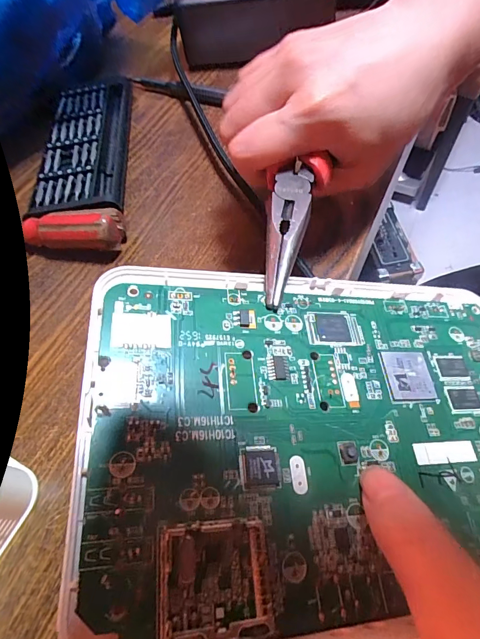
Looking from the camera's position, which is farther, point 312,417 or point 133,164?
point 133,164

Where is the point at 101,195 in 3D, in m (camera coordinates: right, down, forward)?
(-0.092, -0.082, 0.254)

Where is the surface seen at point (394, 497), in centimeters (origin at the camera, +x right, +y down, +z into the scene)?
(4.4, 5.1, 10.9)

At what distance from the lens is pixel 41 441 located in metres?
0.186

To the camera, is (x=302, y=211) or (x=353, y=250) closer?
(x=302, y=211)

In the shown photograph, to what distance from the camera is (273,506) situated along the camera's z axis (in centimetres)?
11.4

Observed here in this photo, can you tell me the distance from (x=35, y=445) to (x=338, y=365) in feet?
0.489

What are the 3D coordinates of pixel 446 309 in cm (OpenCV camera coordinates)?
(9.2, -0.4, 17.1)

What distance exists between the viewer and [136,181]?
277 mm

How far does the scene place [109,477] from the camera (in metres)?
0.106

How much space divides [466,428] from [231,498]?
9.4 cm

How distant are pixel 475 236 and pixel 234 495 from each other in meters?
1.276

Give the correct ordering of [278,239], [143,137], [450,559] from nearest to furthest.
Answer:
[450,559], [278,239], [143,137]

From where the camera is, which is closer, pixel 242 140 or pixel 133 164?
pixel 242 140

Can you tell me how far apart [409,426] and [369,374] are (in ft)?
0.075

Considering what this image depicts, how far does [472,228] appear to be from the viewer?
1.131m

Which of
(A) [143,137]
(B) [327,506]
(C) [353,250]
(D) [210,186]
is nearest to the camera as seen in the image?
(B) [327,506]

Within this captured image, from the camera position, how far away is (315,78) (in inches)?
6.20

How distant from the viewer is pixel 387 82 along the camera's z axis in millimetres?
165

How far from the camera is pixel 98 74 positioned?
328 mm

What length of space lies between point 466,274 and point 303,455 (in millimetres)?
372

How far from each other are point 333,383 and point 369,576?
0.192 feet

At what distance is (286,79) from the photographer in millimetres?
165
